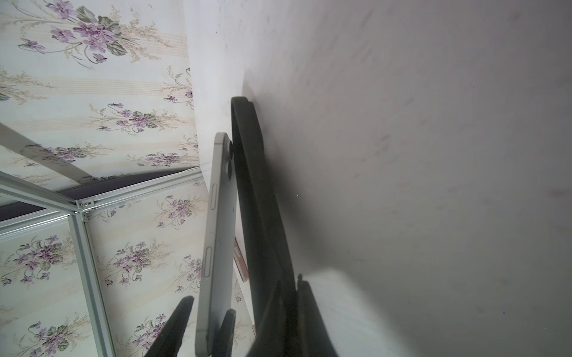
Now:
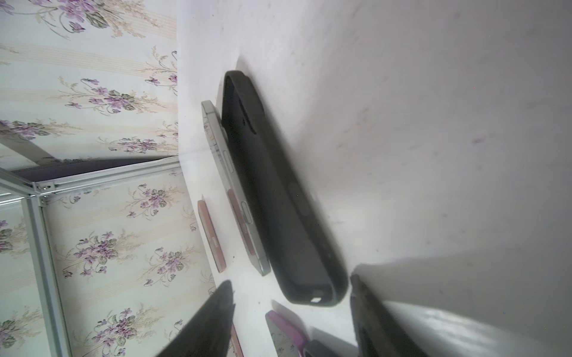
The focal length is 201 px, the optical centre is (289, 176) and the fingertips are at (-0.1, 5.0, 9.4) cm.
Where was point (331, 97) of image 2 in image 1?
[342, 119]
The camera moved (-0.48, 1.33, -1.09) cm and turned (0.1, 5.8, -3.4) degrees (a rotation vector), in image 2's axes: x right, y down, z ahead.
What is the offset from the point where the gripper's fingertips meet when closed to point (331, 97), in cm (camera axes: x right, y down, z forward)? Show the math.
In image 1: (342, 119)
Lens distortion: small
Without the rotation = (342, 119) rotated by (-0.1, -5.8, 3.4) degrees = (324, 123)
Shift in y = 123 - 97 = 26 px
Pixels from centre = 123 - 176 = -53 px
Depth = (focal length * move down - pixels from centre * move ahead) / shift = (201 * 1.33 - (-53) * (-1.09)) / 26 = (267.33 - 57.77) / 26 = 209.56 / 26 = 8.1 cm
Right of the camera ~ 1.7 cm
Down from the camera ~ -3.0 cm
Offset = (right, down, depth) - fingertips = (1.7, -3.0, 8.1) - (-0.1, 5.0, 9.4) = (1.8, -8.0, -1.3) cm
Between the fingers? no
